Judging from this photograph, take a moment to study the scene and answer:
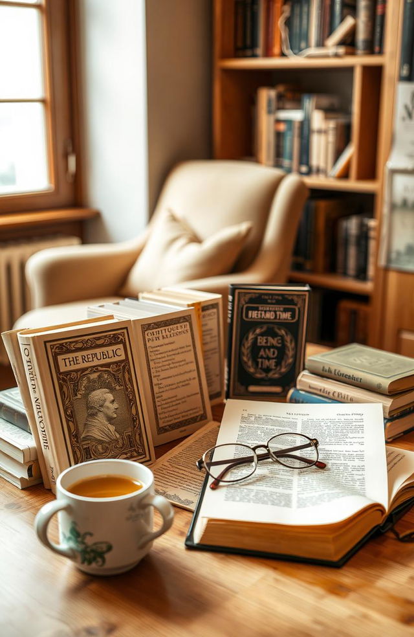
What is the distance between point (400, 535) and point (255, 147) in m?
2.39

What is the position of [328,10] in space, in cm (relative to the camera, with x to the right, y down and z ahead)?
(46, -116, 256)

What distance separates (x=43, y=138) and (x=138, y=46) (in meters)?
0.63

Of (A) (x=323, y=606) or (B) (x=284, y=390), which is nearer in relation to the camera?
(A) (x=323, y=606)

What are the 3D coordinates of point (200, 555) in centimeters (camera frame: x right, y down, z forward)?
(-1, 28, 82)

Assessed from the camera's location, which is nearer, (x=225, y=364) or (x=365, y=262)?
(x=225, y=364)

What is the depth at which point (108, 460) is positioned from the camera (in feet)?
2.73

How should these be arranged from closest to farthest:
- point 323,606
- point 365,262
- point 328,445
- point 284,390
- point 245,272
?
point 323,606 < point 328,445 < point 284,390 < point 245,272 < point 365,262

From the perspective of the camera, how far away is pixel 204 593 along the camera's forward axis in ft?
2.46

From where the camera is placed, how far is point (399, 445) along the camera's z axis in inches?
42.9

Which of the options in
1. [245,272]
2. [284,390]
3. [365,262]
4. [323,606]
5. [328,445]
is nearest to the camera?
[323,606]

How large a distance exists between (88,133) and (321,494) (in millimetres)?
2555

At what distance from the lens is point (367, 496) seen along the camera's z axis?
86 centimetres

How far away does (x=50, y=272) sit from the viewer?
7.78ft

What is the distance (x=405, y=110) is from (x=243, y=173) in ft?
1.99

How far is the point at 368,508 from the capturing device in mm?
841

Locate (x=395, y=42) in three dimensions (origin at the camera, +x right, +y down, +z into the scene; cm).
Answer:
(65, -95, 235)

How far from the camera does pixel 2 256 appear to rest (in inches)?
110

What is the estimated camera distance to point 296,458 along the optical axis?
94 cm

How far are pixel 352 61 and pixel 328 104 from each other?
0.88ft

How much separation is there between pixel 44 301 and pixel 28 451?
4.93 feet

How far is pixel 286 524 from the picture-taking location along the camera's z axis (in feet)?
2.63
